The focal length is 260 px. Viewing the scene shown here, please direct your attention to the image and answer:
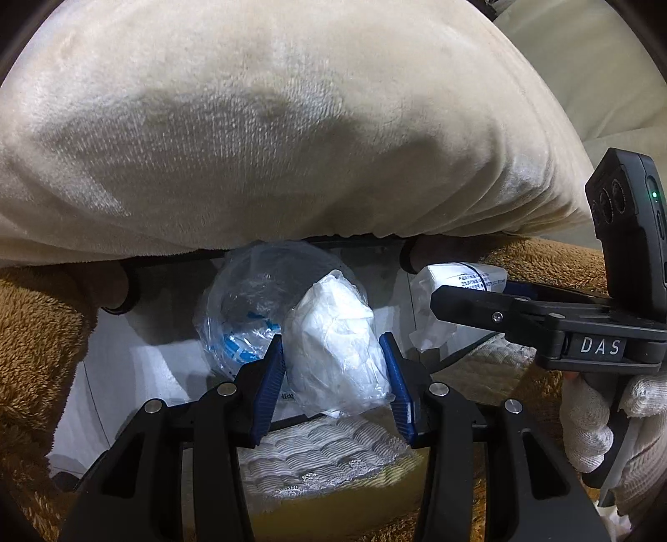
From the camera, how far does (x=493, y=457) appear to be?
0.05 metres

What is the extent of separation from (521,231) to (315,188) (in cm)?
34.1

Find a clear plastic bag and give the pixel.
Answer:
(259, 300)

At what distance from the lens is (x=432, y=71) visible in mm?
80

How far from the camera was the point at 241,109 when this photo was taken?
2.58 inches

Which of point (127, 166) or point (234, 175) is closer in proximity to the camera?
point (127, 166)

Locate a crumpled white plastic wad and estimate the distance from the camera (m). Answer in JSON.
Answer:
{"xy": [333, 350], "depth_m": 0.088}

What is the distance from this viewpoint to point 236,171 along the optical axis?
90 mm

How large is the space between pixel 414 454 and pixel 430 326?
0.23m

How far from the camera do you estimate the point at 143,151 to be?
0.203 ft

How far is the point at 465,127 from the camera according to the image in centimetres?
9.7

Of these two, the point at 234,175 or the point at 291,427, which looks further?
the point at 291,427

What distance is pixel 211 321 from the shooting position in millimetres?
313

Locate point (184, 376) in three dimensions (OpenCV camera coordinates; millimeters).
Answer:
(-287, 186, 403)

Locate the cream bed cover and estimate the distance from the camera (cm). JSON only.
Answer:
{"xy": [291, 124], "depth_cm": 7.6}

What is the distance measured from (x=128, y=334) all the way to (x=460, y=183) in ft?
1.80

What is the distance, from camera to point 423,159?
0.358ft

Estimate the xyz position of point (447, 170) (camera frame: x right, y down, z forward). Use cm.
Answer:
(6.0, -5.8, 12.1)

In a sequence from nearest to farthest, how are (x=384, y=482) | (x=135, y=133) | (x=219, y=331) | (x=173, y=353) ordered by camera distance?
(x=135, y=133)
(x=384, y=482)
(x=219, y=331)
(x=173, y=353)

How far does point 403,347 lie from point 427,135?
0.59 metres
